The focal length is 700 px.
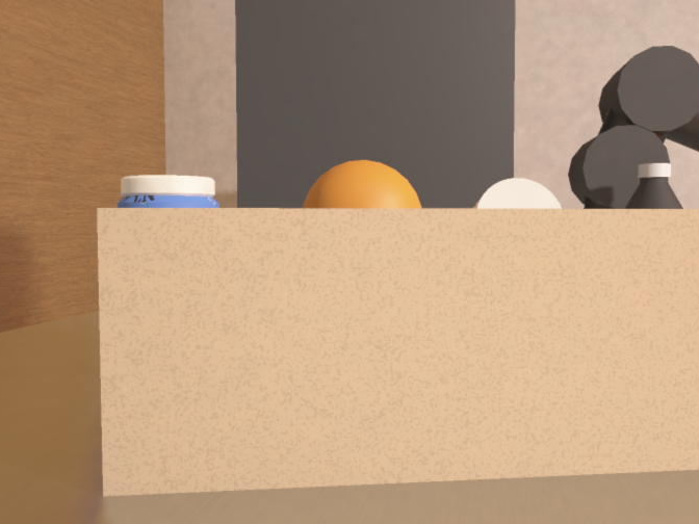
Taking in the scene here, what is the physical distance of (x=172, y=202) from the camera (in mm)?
523

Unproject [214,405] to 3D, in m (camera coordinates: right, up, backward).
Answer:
(-0.057, -0.061, -0.298)

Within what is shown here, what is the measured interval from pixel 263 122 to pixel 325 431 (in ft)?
1.800

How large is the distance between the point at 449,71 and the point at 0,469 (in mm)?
617

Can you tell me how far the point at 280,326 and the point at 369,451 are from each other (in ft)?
0.220

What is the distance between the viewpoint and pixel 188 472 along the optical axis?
11.75 inches

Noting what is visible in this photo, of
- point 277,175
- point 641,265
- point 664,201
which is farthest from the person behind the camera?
point 277,175

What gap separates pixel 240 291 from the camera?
29.6cm

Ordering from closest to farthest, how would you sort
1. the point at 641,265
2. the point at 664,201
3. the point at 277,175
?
the point at 641,265 < the point at 664,201 < the point at 277,175

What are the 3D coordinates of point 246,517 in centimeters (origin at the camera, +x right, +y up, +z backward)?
(-4.0, -9.9, -27.3)

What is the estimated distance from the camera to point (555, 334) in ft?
1.019

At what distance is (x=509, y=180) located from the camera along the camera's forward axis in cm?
34.5

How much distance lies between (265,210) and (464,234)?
0.086 metres

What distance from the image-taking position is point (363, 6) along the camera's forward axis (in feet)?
2.574

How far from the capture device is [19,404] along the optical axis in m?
0.447

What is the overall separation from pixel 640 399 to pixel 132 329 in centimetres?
22.6

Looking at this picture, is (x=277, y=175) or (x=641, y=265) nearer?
(x=641, y=265)

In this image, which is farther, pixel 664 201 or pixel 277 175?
pixel 277 175

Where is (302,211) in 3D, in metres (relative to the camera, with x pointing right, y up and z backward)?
(-0.020, 0.021, -0.297)

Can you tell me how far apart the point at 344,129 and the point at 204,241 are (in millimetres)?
521

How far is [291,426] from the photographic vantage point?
0.302 metres

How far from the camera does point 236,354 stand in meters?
0.298
